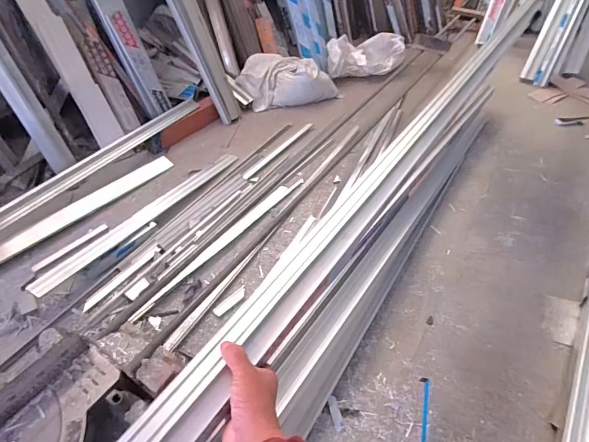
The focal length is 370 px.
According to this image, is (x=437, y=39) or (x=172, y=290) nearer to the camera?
(x=172, y=290)

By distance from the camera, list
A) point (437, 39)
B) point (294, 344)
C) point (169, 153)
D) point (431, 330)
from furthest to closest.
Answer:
1. point (437, 39)
2. point (169, 153)
3. point (431, 330)
4. point (294, 344)

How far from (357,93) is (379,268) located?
1.14 meters

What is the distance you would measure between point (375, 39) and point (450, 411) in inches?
74.43

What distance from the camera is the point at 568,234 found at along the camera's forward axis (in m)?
1.18

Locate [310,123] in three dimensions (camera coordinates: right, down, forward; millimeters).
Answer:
(69, -438, 1640)

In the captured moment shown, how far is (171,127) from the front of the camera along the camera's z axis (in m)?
1.46

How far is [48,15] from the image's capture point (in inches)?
50.35

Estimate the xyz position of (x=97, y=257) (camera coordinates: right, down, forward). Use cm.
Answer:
(-57.2, 10.7, 106.4)

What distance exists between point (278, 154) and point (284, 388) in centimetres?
94.4

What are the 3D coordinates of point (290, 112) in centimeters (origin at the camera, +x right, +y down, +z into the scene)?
(-2.0, -51.3, 172.8)

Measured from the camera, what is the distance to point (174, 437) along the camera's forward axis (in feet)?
1.31

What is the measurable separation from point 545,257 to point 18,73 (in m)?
1.72

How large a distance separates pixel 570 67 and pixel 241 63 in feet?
5.74

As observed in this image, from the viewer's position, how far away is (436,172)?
1297 mm

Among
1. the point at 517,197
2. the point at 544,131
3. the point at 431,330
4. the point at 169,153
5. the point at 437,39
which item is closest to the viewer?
the point at 431,330

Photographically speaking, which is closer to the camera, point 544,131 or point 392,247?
point 392,247

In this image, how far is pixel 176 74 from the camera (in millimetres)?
1725

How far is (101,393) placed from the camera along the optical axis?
2.314 feet

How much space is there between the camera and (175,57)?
180.6cm

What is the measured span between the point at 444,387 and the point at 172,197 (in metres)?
0.98

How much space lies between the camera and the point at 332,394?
2.719 ft

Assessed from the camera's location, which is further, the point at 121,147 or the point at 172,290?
the point at 121,147
